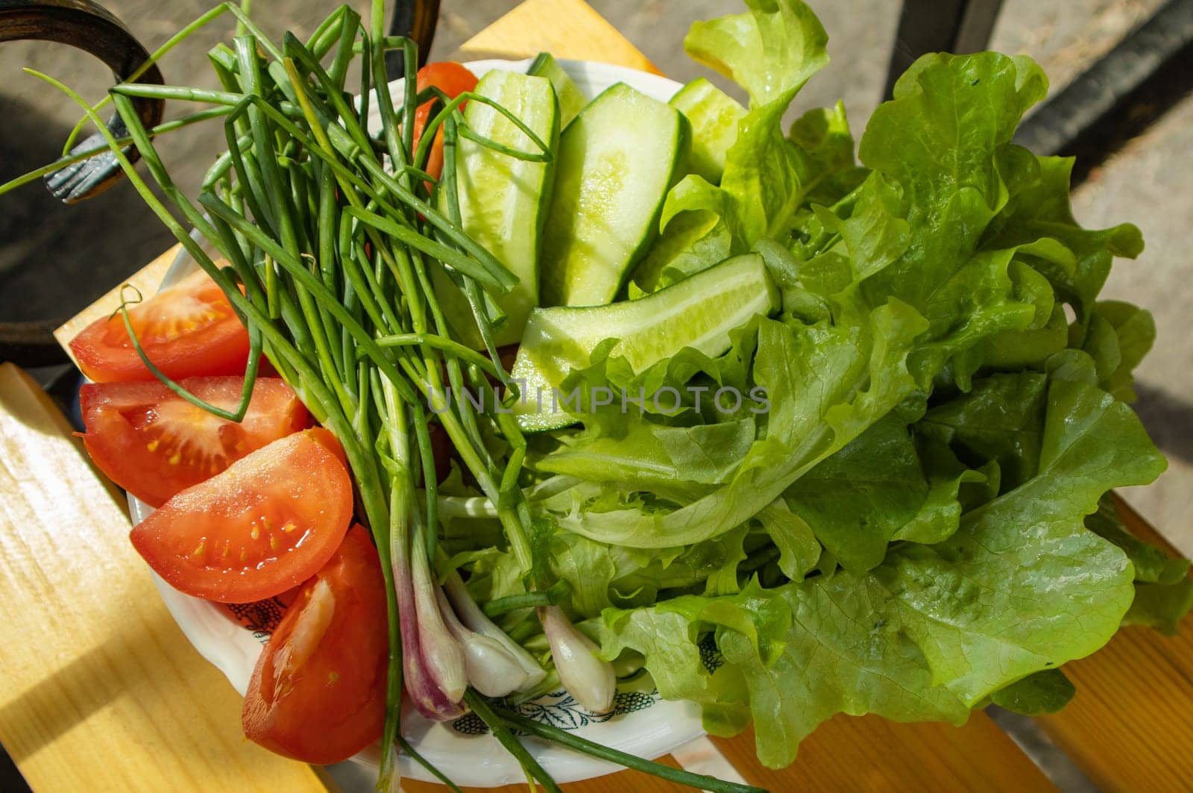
Can you estimate how wide the red tomato slice @ (325, 663) actually is?
A) 10 cm B) 6 cm C) 18 cm D) 4 cm
=> D) 4 cm
Can I get the width of the fresh vegetable @ (505, 197)?
A) 6 cm B) 4 cm
=> B) 4 cm
For this image, determine the depth of the red tomato slice @ (325, 663).
A) 60 cm B) 35 cm
=> B) 35 cm
camera to the fresh vegetable @ (505, 197) distance pls
A) 40 cm B) 20 cm C) 28 cm
=> A) 40 cm
Give me a length estimate for the red tomato slice @ (325, 663).
A) 7 cm B) 4 cm C) 2 cm
=> A) 7 cm
length the fresh vegetable @ (505, 197) please
A) 2 cm B) 4 cm C) 9 cm D) 1 cm
=> C) 9 cm
